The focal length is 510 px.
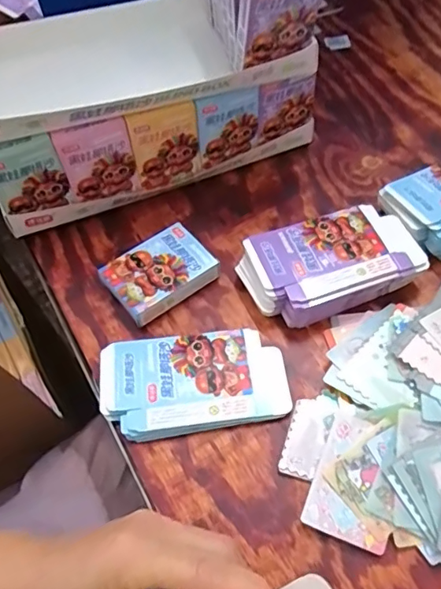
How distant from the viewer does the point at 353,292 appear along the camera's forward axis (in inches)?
17.50

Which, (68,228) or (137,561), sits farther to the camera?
(68,228)

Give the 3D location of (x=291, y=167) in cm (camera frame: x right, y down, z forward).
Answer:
(8.1, -14.0, 58.1)

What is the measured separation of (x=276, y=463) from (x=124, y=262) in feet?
0.75

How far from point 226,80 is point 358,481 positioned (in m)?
0.36

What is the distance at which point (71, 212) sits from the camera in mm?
528

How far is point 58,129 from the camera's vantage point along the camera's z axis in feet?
1.55

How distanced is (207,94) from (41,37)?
19.1 cm

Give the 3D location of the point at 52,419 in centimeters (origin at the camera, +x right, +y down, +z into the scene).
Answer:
(-18.9, 14.2, 58.5)

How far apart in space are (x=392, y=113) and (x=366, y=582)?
1.666 feet

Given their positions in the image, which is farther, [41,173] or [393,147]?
[393,147]

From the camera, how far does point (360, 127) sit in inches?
24.11

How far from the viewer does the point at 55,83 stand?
600mm

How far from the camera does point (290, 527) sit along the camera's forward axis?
1.202 ft

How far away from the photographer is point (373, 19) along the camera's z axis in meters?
0.72

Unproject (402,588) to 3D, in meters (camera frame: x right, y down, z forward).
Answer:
(0.128, 0.206, 0.340)

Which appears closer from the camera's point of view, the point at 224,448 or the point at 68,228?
the point at 224,448

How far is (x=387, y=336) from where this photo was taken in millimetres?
433

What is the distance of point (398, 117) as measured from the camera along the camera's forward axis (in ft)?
2.01

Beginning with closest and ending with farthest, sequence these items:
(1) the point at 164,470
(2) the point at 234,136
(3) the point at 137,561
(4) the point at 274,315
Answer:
(3) the point at 137,561, (1) the point at 164,470, (4) the point at 274,315, (2) the point at 234,136

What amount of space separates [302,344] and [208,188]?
0.21 m

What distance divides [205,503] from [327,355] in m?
0.16

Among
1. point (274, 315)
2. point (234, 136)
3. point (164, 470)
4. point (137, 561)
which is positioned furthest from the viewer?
point (234, 136)
